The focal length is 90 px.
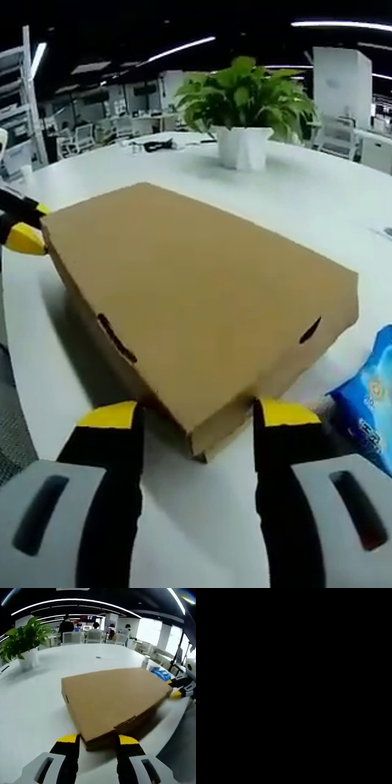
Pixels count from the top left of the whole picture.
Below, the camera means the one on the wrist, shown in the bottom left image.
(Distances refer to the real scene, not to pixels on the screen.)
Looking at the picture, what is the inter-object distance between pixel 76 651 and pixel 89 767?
0.77 metres

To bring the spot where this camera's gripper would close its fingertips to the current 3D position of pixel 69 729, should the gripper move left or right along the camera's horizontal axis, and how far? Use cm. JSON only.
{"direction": "left", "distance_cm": 6.9}

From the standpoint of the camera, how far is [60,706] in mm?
237

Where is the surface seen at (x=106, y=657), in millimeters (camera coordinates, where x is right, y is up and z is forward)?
(64, 207, 612)

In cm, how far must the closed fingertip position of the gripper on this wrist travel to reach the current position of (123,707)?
5.1

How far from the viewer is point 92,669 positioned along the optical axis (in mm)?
440

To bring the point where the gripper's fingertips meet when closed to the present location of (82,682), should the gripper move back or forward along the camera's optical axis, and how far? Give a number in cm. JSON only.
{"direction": "forward", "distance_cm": 4.9}

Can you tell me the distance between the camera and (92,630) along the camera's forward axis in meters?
2.20

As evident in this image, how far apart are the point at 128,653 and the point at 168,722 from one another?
0.80m

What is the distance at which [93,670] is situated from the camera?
0.43 m

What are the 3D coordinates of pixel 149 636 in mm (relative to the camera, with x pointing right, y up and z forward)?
(2852, 2883, 3620)

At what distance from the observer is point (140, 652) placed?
388.6 cm

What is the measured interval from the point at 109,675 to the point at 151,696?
10.5cm

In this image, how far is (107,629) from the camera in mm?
3034

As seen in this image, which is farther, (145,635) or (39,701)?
(145,635)

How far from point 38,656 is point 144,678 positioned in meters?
0.81

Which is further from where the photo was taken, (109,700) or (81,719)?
(109,700)

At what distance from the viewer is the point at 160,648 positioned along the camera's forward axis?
10.853ft

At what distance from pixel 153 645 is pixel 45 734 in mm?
5056

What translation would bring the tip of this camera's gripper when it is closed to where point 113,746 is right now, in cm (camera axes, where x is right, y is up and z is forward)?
(3.8, -7.5, 4.1)

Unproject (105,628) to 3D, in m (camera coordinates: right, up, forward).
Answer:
(0.292, 2.441, 3.054)

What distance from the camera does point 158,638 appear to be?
324.2cm

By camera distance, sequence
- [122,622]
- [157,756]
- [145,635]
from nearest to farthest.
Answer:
[157,756]
[145,635]
[122,622]

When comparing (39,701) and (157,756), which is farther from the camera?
(39,701)

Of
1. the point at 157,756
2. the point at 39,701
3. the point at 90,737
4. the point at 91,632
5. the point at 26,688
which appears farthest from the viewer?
the point at 91,632

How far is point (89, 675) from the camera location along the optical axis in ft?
0.62

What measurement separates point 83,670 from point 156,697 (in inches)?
13.65
